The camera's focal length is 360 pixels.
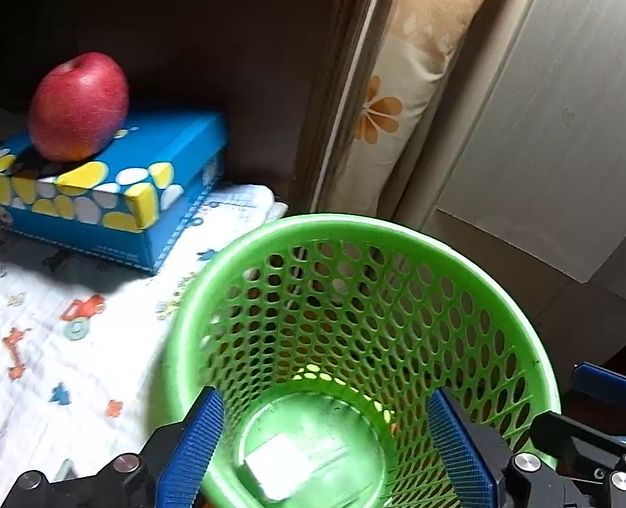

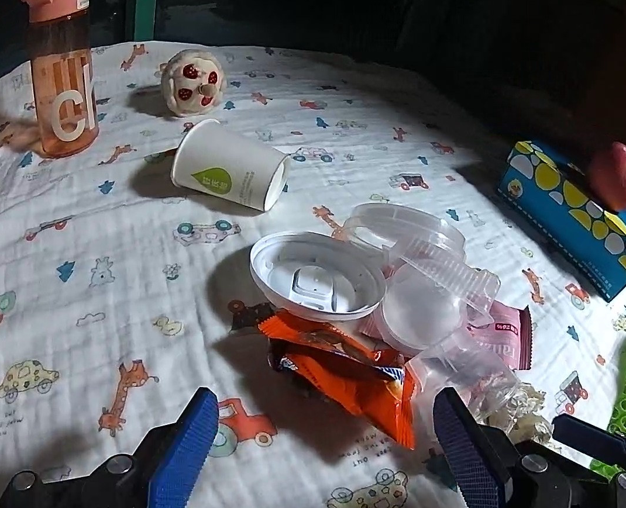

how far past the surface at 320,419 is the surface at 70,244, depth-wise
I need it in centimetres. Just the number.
5.1
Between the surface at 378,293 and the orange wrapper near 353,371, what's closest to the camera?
orange wrapper near 353,371
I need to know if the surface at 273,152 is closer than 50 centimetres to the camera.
Yes
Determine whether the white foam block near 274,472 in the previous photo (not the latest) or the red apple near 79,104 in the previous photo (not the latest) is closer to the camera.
red apple
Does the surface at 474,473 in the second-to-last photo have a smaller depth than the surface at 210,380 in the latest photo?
Yes
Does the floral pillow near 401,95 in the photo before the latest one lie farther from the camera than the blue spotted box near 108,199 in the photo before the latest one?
Yes
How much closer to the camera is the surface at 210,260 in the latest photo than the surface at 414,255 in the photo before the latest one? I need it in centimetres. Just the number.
4.2
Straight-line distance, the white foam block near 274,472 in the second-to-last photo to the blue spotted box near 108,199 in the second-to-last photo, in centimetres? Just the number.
30.3
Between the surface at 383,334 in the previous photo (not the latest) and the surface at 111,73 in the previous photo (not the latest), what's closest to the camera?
surface at 111,73 in the previous photo (not the latest)
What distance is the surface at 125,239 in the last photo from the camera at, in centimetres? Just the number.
26.3
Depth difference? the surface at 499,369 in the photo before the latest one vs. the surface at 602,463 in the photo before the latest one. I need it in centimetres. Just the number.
19.1
